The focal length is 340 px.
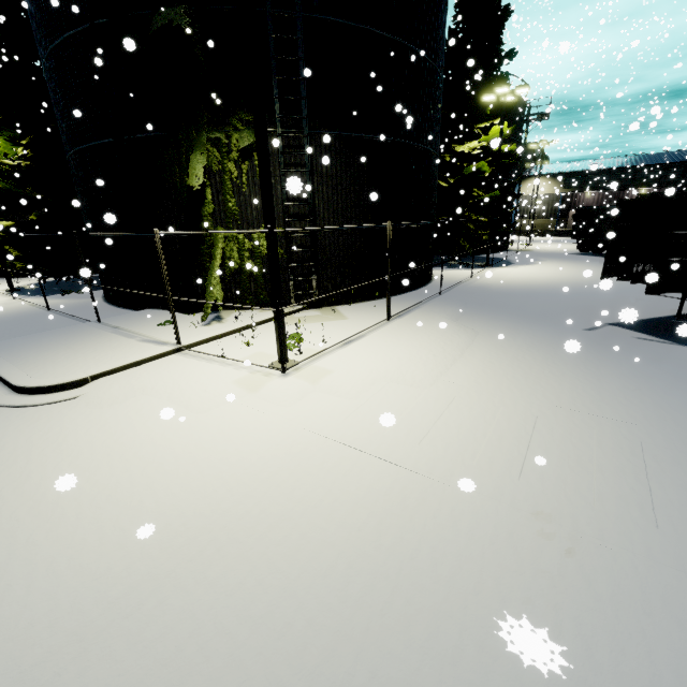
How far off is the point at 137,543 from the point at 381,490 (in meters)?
2.87

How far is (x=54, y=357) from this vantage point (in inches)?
344

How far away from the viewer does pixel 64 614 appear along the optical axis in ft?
10.3

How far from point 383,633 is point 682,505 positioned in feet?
12.9

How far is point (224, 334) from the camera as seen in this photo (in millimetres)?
10398

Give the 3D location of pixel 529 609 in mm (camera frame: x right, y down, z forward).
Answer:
(1658, 2366, 3059)

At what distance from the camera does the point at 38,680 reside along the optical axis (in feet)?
8.82

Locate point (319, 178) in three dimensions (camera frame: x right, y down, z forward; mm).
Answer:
(-848, -5782, 12055)

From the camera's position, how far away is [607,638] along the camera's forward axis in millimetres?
2834

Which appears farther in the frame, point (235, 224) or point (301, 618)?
point (235, 224)

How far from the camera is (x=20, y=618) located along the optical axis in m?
3.11

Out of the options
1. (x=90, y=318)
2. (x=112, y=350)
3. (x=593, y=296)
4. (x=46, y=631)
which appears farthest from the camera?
(x=593, y=296)

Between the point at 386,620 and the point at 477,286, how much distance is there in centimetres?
1606

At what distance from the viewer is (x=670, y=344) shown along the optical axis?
9.05 metres

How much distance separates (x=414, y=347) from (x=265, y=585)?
670 cm

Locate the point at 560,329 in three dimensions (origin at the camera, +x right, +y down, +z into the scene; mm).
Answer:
(6649, -443, 10508)

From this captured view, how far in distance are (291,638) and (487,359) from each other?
7177 millimetres

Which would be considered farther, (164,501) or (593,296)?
(593,296)

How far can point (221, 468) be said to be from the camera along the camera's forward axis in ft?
16.3

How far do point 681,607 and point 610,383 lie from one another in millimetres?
4947

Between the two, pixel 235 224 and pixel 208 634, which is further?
pixel 235 224

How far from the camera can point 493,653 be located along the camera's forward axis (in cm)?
278

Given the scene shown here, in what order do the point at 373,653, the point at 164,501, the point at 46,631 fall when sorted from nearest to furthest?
the point at 373,653 < the point at 46,631 < the point at 164,501
